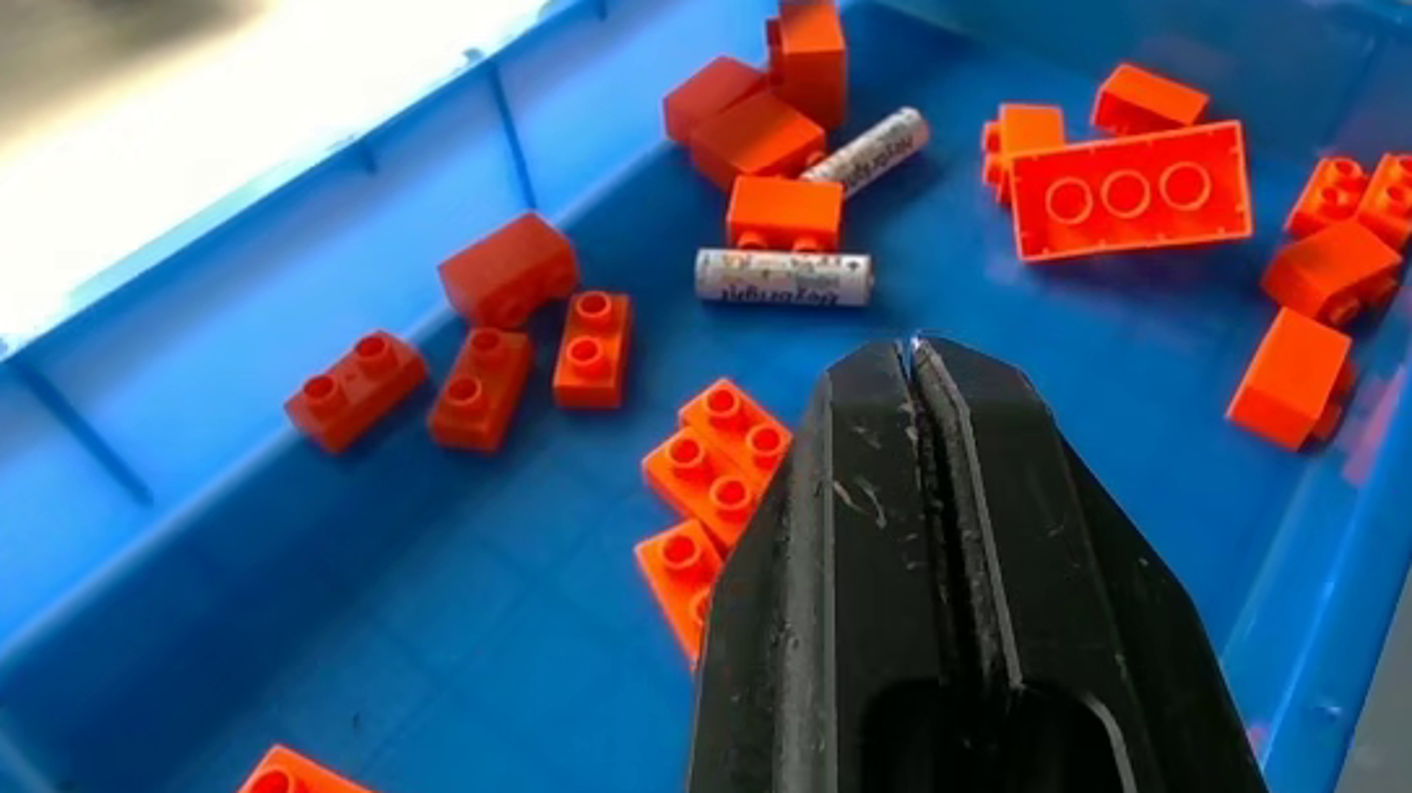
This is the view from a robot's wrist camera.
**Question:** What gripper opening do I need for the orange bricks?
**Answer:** 3cm

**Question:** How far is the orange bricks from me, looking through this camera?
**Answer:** 27cm

